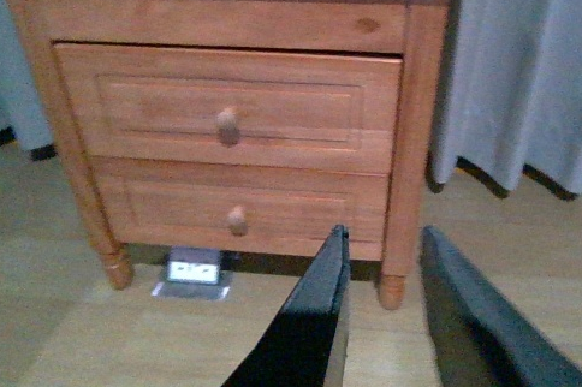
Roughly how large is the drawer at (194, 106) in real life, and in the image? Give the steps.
Physical size: about 38.1 cm
Endpoints: (71, 100), (394, 116)
Size in pixels = sqrt((394 - 71)^2 + (116 - 100)^2) = 323 px
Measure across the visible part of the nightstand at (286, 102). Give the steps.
Physical size: about 45.3 cm
Endpoints: (38, 84), (431, 114)
Size in pixels = sqrt((431 - 38)^2 + (114 - 84)^2) = 394 px
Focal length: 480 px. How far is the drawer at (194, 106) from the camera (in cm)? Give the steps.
Depth = focal length * physical size / size in pixels = 480 * 38.1 / 323 = 56.6 cm
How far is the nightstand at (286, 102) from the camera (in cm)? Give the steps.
Depth = focal length * physical size / size in pixels = 480 * 45.3 / 394 = 55.2 cm
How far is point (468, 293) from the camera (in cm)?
8.0
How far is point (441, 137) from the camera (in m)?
0.939
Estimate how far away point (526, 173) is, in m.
1.048
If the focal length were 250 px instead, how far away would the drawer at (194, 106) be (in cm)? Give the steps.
Depth = focal length * physical size / size in pixels = 250 * 38.1 / 323 = 29.5 cm
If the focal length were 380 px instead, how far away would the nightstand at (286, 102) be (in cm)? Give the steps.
Depth = focal length * physical size / size in pixels = 380 * 45.3 / 394 = 43.7 cm
